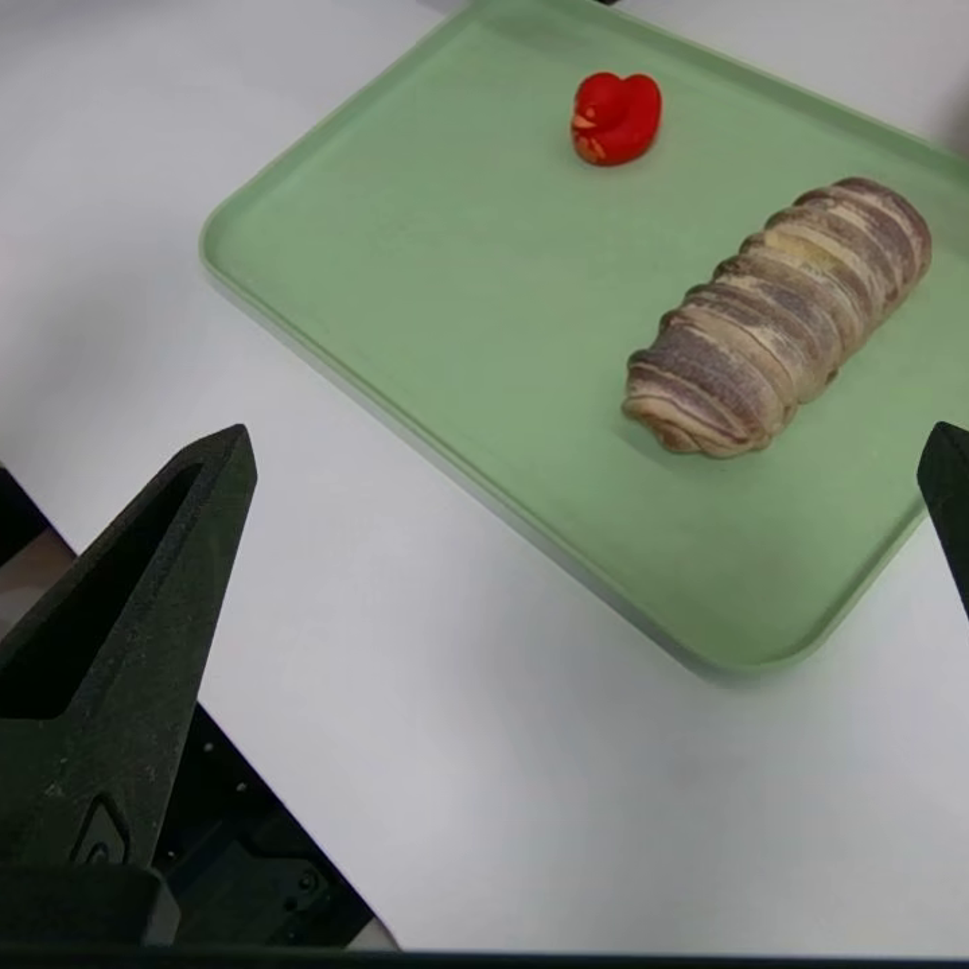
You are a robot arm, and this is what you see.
If I drew a straight line from the bare green tray located at 469,264 to the striped croissant-like bread located at 755,341, how long would it be?
=> around 16.2 centimetres
How long is the striped croissant-like bread located at 755,341 physically?
=> around 14.7 centimetres
Is the striped croissant-like bread located at 755,341 more than 15 centimetres in width?
=> no
Work out how far the bare green tray located at 469,264 is from the camera's viewpoint.
=> around 44.0 centimetres
